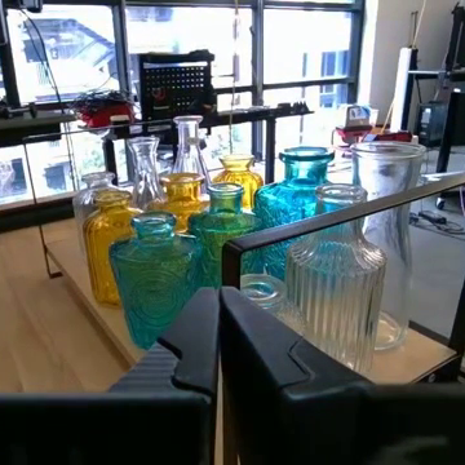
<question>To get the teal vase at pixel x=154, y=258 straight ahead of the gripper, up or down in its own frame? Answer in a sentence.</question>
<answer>In the gripper frame, the vertical direction toward the teal vase at pixel x=154, y=258 is down.</answer>
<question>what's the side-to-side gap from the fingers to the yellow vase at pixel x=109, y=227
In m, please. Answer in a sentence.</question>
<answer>In the left-right direction, the yellow vase at pixel x=109, y=227 is displaced from the claw by 0.070 m left.</answer>
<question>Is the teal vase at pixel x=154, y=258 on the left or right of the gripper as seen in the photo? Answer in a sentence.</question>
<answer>For alignment with the teal vase at pixel x=154, y=258, the direction of travel is left.</answer>
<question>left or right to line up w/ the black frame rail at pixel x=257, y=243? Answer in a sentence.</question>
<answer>Aligning the TCP with the black frame rail at pixel x=257, y=243 requires a shift to the right.</answer>
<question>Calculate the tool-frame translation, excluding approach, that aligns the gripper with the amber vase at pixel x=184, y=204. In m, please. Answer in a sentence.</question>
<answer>In the gripper's own frame, pointing the fingers straight at the amber vase at pixel x=184, y=204 calls for a shift of 0.006 m left and 0.052 m down.</answer>
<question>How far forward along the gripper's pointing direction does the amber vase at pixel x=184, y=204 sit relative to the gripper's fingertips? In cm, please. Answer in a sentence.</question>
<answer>Moving straight along its axis, the tool tip reaches the level of the amber vase at pixel x=184, y=204 after 26.5 cm.</answer>
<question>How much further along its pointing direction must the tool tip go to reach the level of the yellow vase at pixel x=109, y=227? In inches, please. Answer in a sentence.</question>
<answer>Looking down the gripper's axis, the fingertips are behind the yellow vase at pixel x=109, y=227 by 9.5 in.</answer>
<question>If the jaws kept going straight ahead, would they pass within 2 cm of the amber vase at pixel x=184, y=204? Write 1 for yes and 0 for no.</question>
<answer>0</answer>
